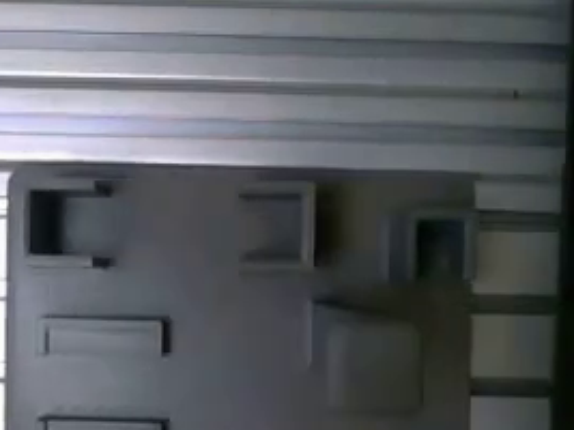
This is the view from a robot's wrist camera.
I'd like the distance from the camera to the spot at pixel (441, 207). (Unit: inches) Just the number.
16.0
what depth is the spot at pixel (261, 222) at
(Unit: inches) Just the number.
15.7
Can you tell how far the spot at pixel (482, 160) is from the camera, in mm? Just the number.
414
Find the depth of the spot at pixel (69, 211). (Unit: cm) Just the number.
39.2
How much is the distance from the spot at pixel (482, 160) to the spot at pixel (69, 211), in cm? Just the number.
19.5
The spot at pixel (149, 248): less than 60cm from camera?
yes
